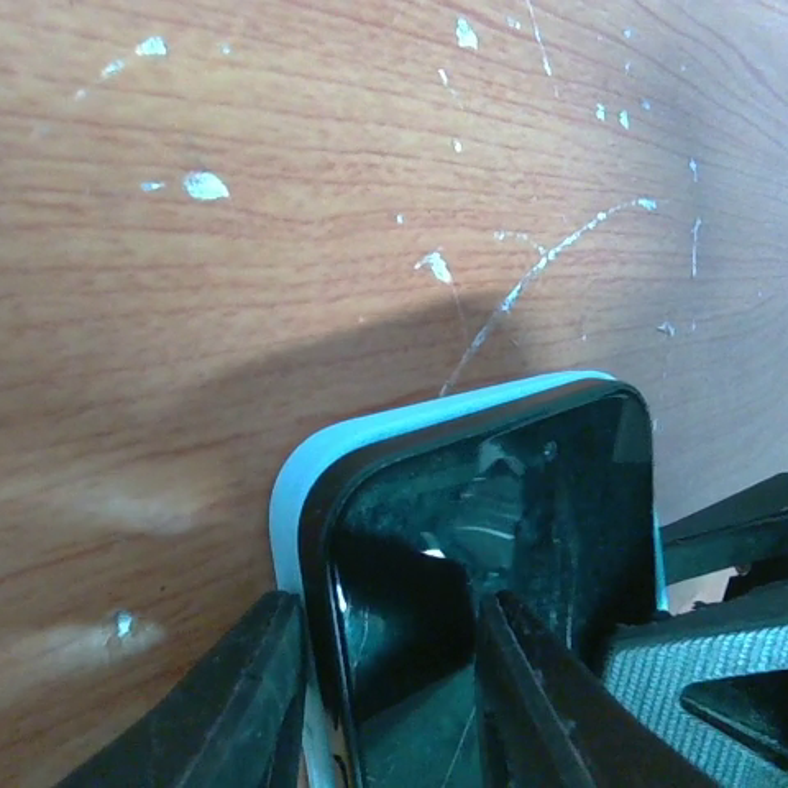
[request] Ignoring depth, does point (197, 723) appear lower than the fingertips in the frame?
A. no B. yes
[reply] B. yes
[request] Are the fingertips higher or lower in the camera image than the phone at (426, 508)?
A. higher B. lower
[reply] B. lower
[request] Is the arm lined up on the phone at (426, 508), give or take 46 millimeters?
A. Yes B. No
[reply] A. Yes
